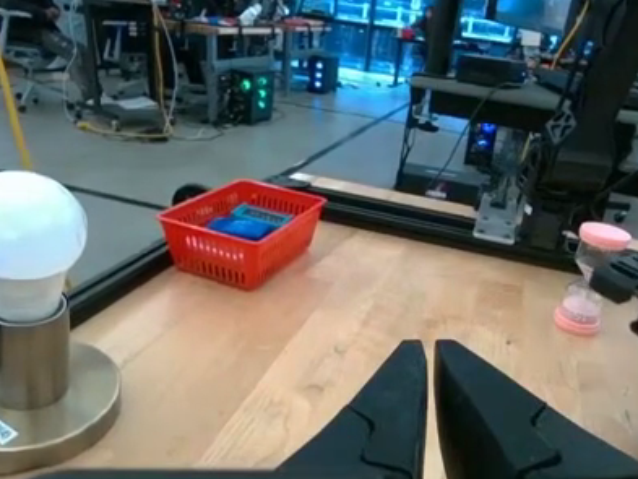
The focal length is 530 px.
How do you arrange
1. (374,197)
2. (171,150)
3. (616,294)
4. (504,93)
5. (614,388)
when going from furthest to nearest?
(171,150) > (504,93) > (374,197) > (614,388) > (616,294)

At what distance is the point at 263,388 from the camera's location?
0.376 meters

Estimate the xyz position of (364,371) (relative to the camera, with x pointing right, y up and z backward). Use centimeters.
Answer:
(3.6, -10.2, -40.1)

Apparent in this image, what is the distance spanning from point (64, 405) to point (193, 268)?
208 mm

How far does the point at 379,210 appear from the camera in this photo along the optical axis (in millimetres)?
694

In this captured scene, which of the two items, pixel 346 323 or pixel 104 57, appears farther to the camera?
pixel 104 57

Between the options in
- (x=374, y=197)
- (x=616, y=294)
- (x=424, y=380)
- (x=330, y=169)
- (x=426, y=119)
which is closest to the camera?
(x=424, y=380)

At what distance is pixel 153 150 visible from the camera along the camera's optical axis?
3844 millimetres

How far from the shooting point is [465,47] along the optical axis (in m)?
1.078

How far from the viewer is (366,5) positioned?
4803mm

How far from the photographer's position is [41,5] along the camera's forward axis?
13.126 ft

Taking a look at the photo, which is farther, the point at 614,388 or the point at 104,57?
the point at 104,57

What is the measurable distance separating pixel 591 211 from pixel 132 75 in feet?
13.567

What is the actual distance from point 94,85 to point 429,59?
352.3 centimetres

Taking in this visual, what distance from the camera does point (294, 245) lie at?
555 millimetres

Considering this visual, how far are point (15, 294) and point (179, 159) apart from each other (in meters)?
3.528

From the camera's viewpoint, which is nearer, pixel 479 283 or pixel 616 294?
pixel 616 294

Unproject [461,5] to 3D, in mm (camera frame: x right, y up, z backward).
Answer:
(279, 452, -1011)

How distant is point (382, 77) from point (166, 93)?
6.453ft

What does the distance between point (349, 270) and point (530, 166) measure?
0.255m

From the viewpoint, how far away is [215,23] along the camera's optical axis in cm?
422.6

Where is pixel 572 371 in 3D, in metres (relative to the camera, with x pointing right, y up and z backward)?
(0.211, -0.109, -0.412)

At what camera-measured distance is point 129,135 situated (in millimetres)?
4012
